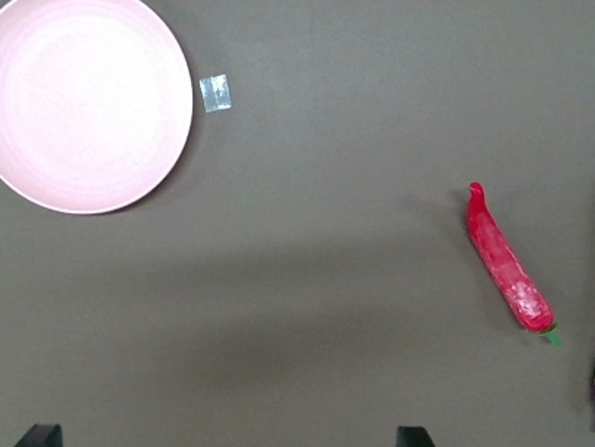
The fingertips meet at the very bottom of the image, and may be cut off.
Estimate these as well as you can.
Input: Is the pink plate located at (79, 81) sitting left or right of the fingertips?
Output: Should be left.
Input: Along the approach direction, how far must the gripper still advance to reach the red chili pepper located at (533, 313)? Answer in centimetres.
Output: Estimated 34.0 centimetres.
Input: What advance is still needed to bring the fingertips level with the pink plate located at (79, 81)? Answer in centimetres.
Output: Estimated 35.4 centimetres.
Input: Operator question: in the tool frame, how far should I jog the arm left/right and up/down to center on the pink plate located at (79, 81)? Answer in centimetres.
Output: To center the pink plate located at (79, 81) on the tool axis, the gripper moves 15.8 centimetres to the left and 16.1 centimetres up.
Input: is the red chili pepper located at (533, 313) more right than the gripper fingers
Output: Yep
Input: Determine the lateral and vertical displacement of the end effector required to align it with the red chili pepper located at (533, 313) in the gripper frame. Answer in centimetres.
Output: The gripper should go 24.9 centimetres to the right and 4.7 centimetres down.
